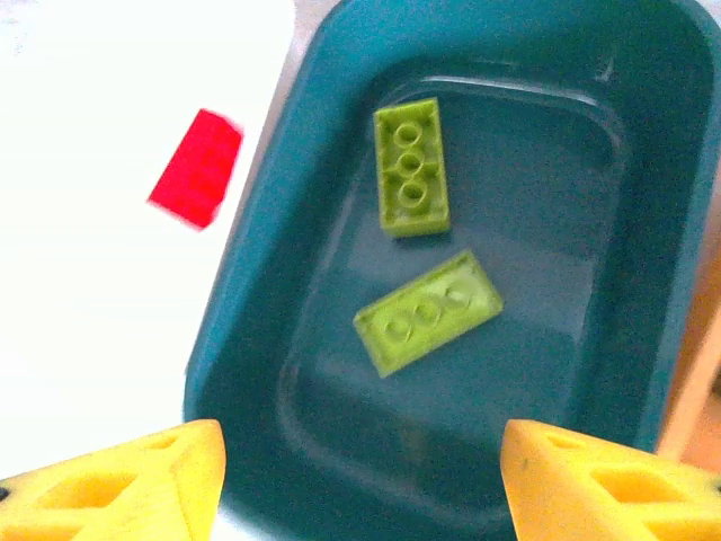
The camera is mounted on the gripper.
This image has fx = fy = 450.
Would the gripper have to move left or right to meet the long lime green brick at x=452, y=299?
right
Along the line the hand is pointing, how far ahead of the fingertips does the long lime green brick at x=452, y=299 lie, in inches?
4.5 in
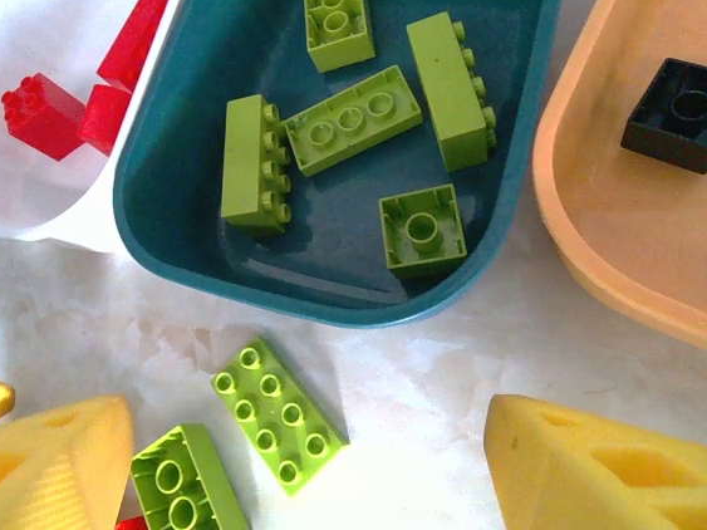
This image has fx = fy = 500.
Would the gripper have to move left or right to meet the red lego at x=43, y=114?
left
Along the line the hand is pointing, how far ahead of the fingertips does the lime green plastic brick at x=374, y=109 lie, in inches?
7.0 in
